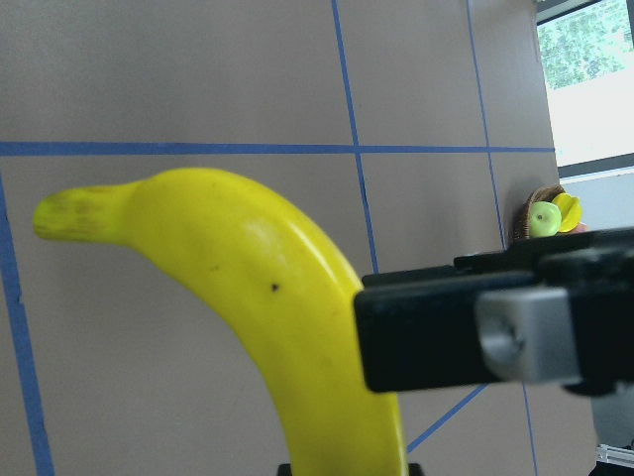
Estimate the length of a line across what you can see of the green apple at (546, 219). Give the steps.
Physical size ≈ 6.0 cm
Opposite edges: (529, 219), (561, 219)
Size in pixels = 561 - 529 = 32 px
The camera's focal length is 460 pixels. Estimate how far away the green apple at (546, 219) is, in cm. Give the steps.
Depth = focal length · physical size / size in pixels = 460 · 6.0 / 32 = 86.2 cm
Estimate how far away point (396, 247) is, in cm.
63.1
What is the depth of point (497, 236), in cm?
87.3
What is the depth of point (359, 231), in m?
0.576
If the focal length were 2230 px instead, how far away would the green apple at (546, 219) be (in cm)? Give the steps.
Depth = focal length · physical size / size in pixels = 2230 · 6.0 / 32 = 418.1 cm
